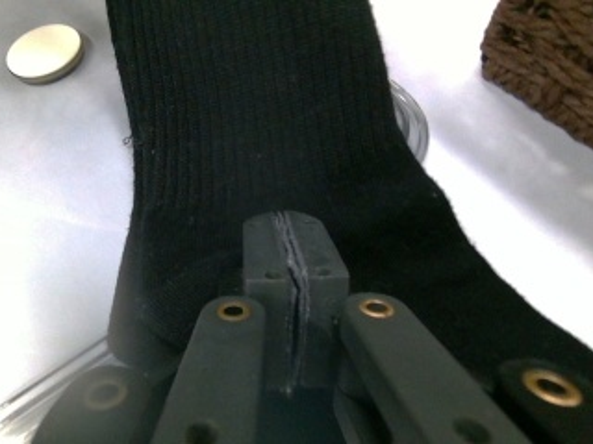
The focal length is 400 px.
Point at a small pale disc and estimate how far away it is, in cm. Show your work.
Position in the image: (47, 50)
Edges: (12, 71), (80, 37)
Size in the image = sqrt((80 - 12)**2 + (71 - 37)**2) = 76 px
True size ~ 3.4 cm
Depth = focal length * true size / size in the image = 400 * 3.4 / 76 = 17.9 cm
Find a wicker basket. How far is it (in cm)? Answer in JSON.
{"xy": [560, 45], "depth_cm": 12.4}
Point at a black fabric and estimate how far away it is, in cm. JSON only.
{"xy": [267, 134], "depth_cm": 10.2}
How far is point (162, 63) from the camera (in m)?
0.105
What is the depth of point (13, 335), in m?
0.124
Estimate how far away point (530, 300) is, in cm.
11.2
